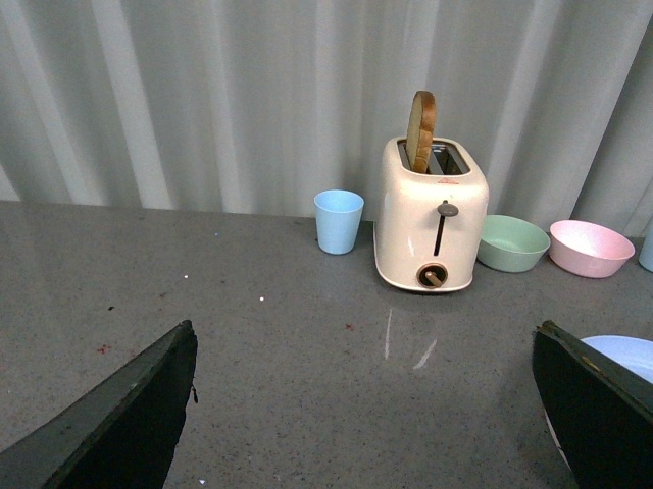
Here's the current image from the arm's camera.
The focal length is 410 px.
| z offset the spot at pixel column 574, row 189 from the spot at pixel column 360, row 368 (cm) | 23.7 |
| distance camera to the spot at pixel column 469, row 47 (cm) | 62.3 |
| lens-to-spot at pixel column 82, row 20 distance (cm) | 61.0 |
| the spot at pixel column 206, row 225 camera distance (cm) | 73.3 |
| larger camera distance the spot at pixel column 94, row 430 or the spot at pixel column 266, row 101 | spot at pixel column 266, row 101 |
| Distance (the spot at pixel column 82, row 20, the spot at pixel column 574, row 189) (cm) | 83.6 |
